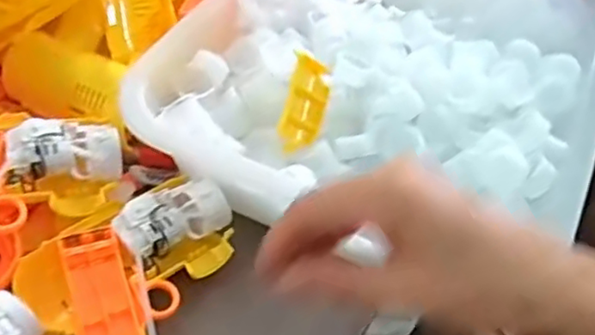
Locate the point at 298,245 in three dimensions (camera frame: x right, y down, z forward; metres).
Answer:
(0.001, 0.035, 0.287)

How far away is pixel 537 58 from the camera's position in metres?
0.516

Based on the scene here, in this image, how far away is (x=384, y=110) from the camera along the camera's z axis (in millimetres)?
475

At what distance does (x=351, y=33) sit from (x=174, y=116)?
0.567 feet

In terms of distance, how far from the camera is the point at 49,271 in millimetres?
397

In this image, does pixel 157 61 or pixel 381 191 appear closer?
pixel 381 191

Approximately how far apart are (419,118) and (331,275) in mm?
221

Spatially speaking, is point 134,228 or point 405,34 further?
point 405,34

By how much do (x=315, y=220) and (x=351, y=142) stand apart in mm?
181

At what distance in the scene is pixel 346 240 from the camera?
27.8cm

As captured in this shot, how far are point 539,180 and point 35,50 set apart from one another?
0.374m

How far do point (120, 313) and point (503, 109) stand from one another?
306 mm

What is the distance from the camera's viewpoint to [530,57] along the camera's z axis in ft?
1.697

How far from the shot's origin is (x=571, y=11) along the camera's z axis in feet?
1.824

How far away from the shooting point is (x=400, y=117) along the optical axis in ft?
1.558

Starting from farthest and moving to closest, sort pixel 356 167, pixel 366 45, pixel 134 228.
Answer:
pixel 366 45 > pixel 356 167 > pixel 134 228

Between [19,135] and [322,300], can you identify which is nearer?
[322,300]

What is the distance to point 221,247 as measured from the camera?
0.423 m

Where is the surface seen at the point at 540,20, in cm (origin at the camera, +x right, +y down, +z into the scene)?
(21.4, -13.0, 56.4)

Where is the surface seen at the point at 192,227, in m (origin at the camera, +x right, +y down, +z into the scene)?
(-0.069, 0.039, 0.420)

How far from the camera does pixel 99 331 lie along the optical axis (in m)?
0.370

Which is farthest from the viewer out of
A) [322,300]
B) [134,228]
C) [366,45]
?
[366,45]

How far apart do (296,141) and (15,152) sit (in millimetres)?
182
